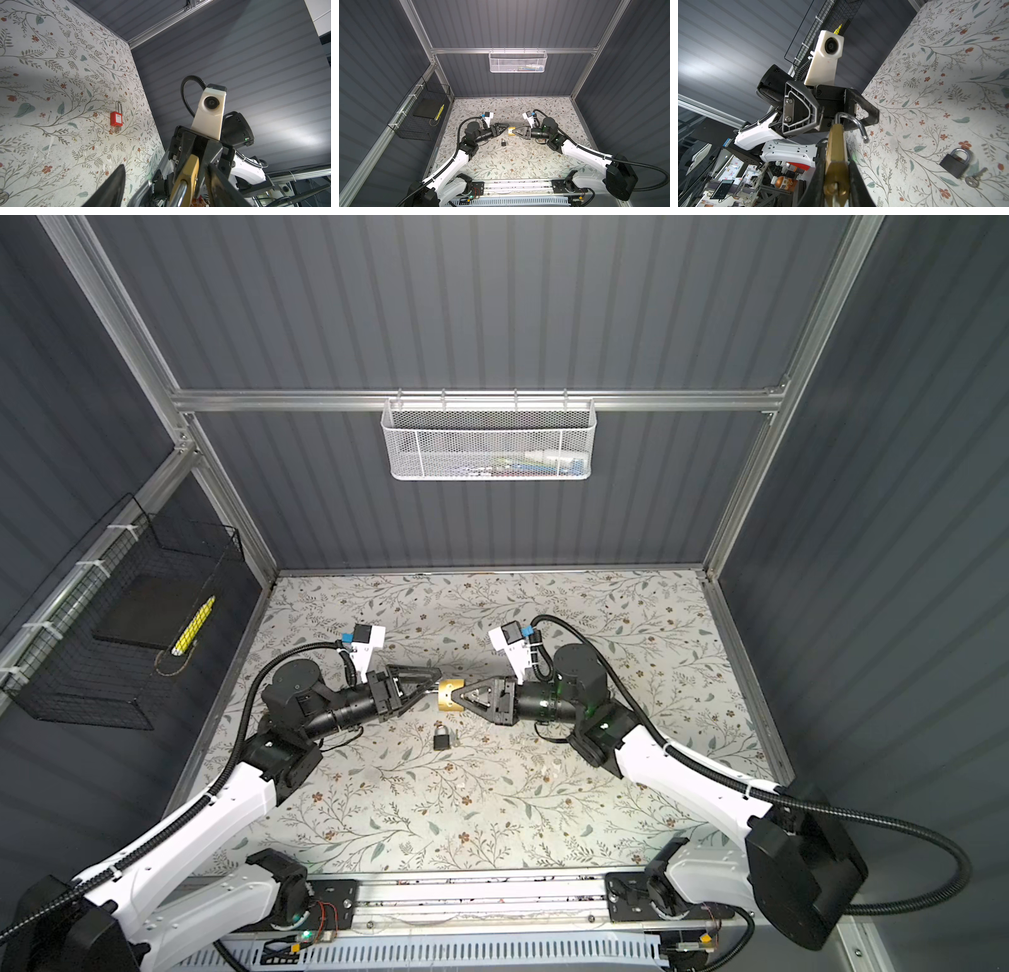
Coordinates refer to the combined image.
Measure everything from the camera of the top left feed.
sideways offset the red plastic padlock at 116,118 vs gripper Answer: My estimate is 16.9cm to the left.
Is the red plastic padlock at 116,118 beyond where the jaws end up after a 10cm advance along their pointing direction? True or false? Answer: True
